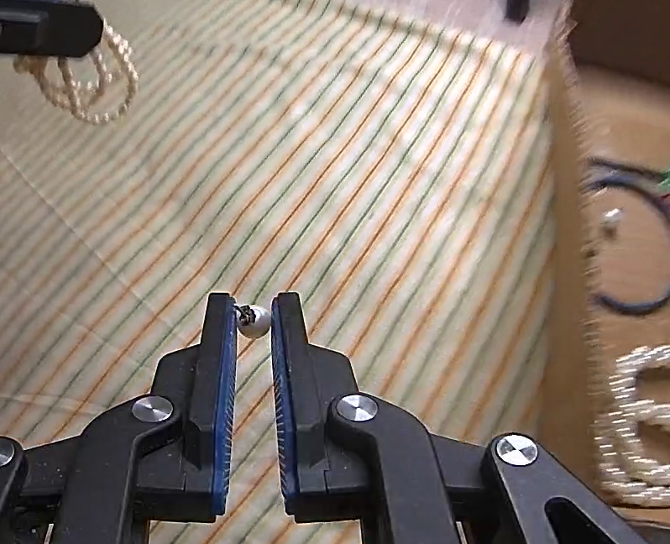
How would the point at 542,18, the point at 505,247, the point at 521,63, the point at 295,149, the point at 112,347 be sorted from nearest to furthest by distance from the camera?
the point at 112,347 < the point at 505,247 < the point at 295,149 < the point at 521,63 < the point at 542,18

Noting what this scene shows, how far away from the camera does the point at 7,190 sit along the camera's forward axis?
9.15 inches

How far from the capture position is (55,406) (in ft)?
0.615

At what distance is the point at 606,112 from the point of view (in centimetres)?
24.9

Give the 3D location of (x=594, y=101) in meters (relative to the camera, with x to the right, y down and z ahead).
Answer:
(0.149, -0.087, 0.253)

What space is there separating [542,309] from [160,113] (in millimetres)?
214

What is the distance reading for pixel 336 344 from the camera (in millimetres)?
202

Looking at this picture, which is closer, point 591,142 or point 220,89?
point 591,142

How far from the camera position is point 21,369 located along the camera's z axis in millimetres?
193

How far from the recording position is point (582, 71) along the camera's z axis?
26.3cm

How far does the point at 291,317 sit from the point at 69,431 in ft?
0.434

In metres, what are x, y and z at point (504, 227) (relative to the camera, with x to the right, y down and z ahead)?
(0.077, -0.017, 0.225)

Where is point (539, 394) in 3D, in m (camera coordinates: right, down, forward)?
(0.082, 0.051, 0.192)

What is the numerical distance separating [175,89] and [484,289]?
19.4 centimetres

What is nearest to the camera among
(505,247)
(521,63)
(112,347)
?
(112,347)

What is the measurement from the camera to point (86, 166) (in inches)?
9.47

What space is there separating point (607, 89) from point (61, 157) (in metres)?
0.309

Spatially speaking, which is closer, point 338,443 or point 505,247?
point 338,443

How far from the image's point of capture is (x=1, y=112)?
0.842 ft

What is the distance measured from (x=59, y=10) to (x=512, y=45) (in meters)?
0.265

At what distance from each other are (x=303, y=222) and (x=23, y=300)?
134 millimetres

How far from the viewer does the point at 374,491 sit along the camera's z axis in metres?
0.070

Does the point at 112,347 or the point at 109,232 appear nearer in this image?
the point at 112,347
